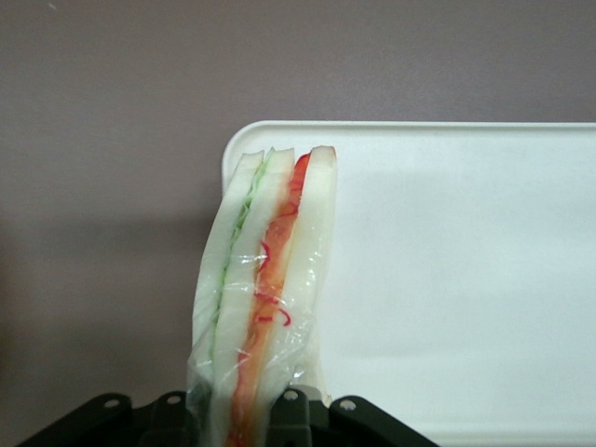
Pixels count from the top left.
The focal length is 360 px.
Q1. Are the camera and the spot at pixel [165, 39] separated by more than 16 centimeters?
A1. yes

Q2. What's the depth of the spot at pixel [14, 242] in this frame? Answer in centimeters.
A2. 29.3 centimeters.

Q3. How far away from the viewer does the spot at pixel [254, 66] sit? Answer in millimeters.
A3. The depth is 275 millimeters.

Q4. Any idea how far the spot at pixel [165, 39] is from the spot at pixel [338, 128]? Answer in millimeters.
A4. It's about 148 millimeters.

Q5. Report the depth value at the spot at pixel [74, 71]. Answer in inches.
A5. It's about 10.8 inches away.

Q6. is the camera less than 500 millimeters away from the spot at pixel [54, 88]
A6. yes

